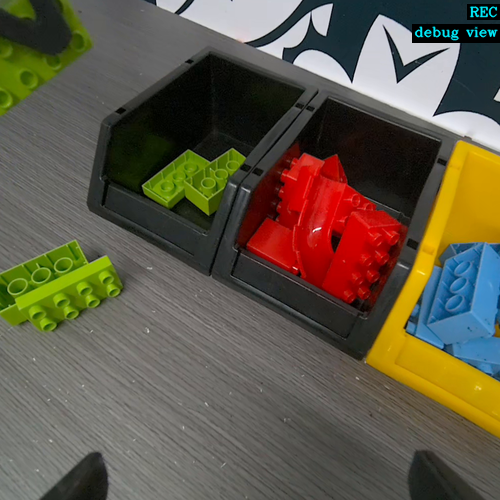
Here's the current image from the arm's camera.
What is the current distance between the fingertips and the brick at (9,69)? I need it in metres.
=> 0.191 metres
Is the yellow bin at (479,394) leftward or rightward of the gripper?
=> Right
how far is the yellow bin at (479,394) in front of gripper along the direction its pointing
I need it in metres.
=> 0.086 metres
